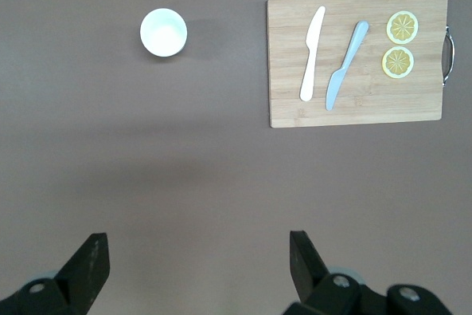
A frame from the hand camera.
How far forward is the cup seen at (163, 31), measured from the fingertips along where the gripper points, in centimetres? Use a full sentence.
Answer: The forward offset of the cup seen at (163, 31) from the gripper's fingertips along the tool axis is 38.3 cm.
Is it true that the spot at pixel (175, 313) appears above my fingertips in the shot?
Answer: No.
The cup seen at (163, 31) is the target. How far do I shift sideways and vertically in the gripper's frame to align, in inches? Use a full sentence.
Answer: Aligning the claw with the cup seen at (163, 31) in the end effector's frame takes 3.2 in left and 6.9 in up.
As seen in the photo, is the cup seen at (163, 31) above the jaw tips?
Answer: Yes.
